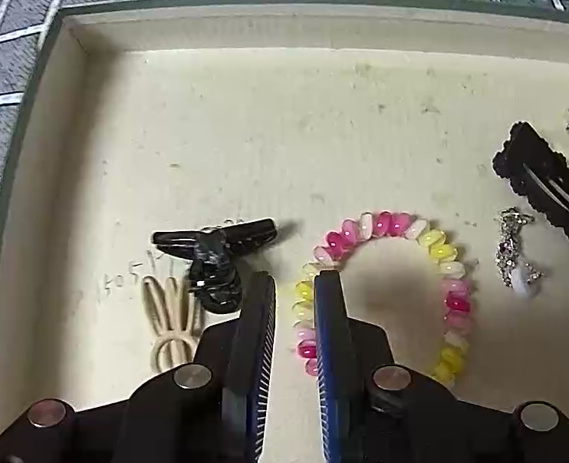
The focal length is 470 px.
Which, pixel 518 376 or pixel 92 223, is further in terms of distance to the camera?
pixel 92 223

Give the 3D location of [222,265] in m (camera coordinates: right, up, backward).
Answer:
(-0.021, -0.011, -0.156)

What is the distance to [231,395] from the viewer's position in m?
0.076

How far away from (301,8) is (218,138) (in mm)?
62

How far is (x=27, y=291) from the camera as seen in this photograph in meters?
0.162

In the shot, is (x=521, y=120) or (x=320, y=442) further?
(x=521, y=120)

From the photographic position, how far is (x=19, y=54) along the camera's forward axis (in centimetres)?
20.5

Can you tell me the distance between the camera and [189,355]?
0.162 metres

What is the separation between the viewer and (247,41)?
0.633ft

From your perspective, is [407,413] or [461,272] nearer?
[407,413]

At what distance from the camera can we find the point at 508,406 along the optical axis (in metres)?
0.153

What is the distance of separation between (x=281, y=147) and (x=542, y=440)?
14.5 centimetres

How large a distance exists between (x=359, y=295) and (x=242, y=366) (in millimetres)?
90

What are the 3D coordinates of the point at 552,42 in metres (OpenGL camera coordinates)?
(0.123, 0.082, -0.177)

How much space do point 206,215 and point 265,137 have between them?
0.039 meters

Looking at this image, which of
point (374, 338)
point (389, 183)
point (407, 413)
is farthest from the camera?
point (389, 183)

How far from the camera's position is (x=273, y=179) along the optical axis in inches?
7.07

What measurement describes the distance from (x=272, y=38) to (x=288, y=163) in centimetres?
5.7

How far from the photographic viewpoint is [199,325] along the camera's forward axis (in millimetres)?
165

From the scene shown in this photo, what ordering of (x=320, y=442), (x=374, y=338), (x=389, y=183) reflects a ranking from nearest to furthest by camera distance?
(x=374, y=338) → (x=320, y=442) → (x=389, y=183)

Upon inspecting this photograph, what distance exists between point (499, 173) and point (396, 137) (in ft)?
0.144

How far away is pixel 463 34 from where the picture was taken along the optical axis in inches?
7.09

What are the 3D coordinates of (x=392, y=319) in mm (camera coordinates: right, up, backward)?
(38, -32, -163)
